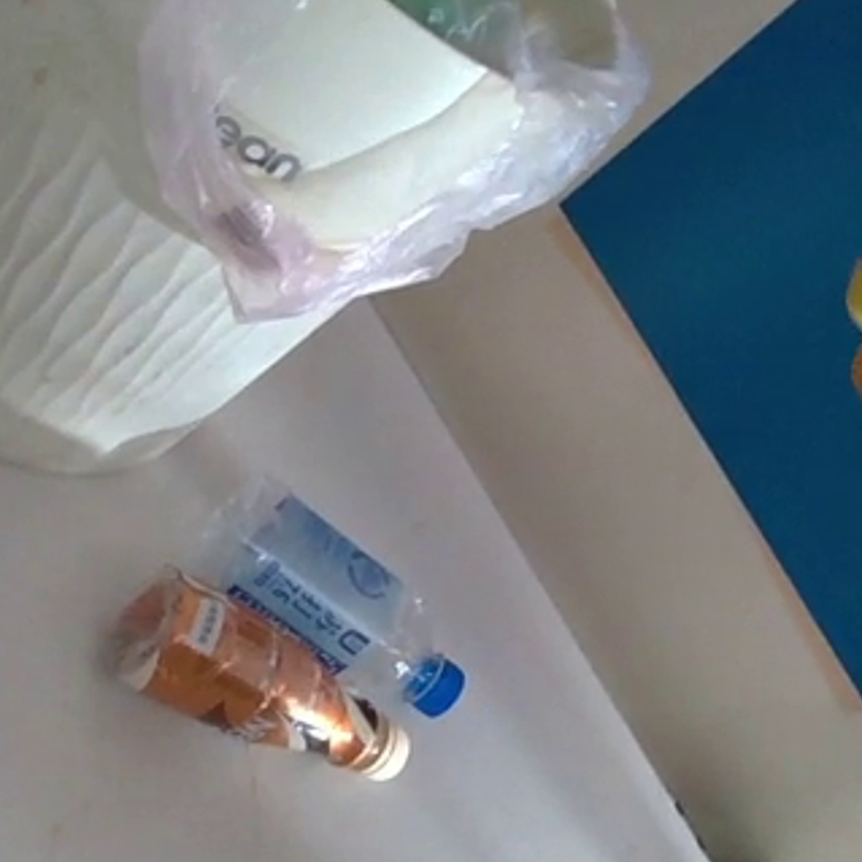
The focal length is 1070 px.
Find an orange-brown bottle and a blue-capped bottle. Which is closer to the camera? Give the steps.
Orange-brown bottle: pixel (190, 647), depth ≈ 46.0 cm
Blue-capped bottle: pixel (279, 558), depth ≈ 52.5 cm
Depths: 46.0 < 52.5
Closer to the camera: orange-brown bottle
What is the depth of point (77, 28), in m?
0.33
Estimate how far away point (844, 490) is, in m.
0.69
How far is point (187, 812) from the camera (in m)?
0.49
